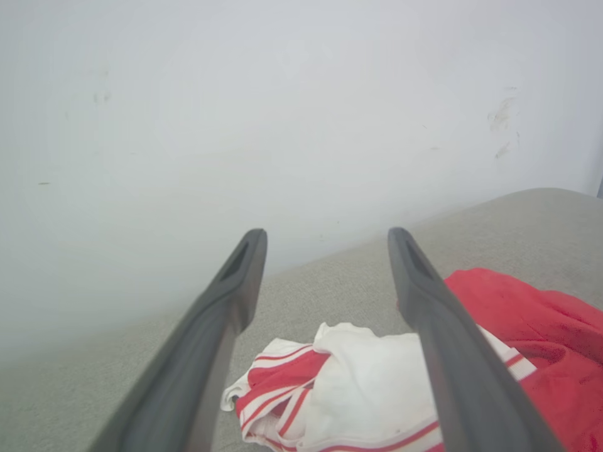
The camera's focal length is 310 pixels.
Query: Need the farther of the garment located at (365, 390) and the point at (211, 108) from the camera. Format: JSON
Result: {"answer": "point at (211, 108)"}
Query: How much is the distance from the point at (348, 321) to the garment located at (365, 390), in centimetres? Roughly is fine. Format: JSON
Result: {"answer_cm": 13}
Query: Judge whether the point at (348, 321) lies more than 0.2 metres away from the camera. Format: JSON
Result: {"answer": true}
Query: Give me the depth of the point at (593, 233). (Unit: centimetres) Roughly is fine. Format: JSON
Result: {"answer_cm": 41}
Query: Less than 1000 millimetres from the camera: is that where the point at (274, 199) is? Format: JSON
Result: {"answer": true}
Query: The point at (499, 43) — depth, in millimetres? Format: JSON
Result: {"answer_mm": 569}
